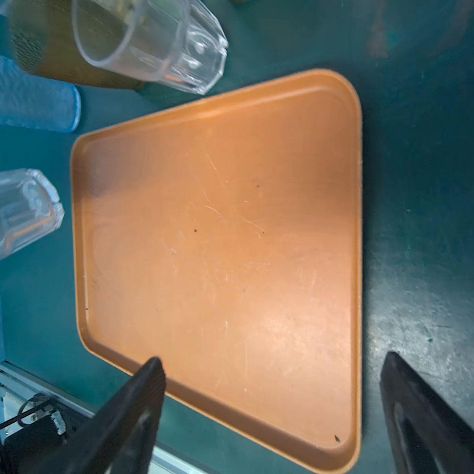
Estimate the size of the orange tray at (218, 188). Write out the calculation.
Physical size ≈ 27.4 cm
Edges: (216, 96), (216, 420)
Apparent size = 420 − 96 = 324 px
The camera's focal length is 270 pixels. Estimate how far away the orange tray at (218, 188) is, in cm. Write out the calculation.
Distance = focal length × physical size / apparent size = 270 × 27.4 / 324 = 22.8 cm
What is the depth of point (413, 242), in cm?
16.8
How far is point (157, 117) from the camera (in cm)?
27.3
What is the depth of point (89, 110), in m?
0.36
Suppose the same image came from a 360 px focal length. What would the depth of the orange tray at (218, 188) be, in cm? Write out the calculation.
Distance = focal length × physical size / apparent size = 360 × 27.4 / 324 = 30.4 cm
